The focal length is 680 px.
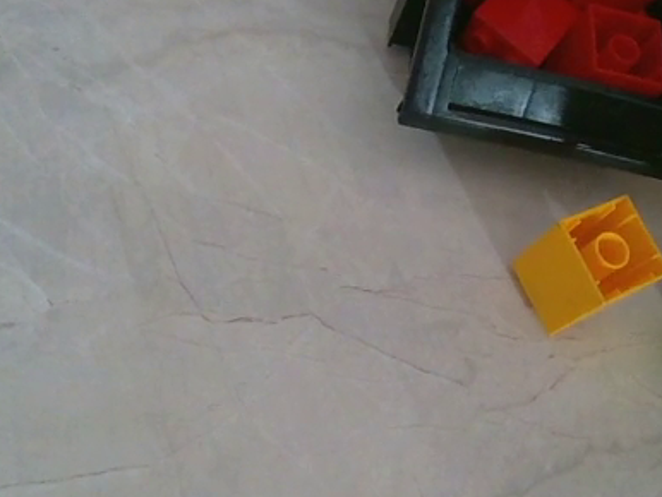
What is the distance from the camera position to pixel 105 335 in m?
0.219

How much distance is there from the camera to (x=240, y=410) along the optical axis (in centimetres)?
21.7

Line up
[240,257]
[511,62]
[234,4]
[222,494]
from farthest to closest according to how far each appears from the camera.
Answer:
1. [234,4]
2. [511,62]
3. [240,257]
4. [222,494]

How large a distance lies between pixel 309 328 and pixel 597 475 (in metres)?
0.117

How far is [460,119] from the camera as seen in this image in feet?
0.780

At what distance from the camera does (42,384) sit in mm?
209

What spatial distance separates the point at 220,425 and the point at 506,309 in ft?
0.368

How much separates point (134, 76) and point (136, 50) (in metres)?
0.011

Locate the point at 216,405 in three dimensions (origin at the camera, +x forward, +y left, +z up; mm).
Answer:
(216, 36, -50)

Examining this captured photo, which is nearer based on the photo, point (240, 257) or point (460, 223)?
point (240, 257)

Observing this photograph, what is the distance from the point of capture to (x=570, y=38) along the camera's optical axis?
0.260 metres

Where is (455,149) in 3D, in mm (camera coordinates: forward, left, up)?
(272, -50, 40)

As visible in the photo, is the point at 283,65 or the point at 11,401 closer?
the point at 11,401

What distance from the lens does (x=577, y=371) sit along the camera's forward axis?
0.244m

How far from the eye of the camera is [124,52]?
26.0 centimetres

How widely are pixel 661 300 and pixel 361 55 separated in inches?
6.25

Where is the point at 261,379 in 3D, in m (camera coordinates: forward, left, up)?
(0.222, 0.022, -0.043)

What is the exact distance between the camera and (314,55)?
0.907 feet

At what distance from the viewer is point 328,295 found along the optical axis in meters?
0.238

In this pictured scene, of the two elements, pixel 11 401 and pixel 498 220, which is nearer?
pixel 11 401

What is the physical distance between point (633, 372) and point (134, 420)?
182 millimetres

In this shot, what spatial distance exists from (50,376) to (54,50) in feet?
0.388

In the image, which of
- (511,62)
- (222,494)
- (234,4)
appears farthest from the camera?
(234,4)
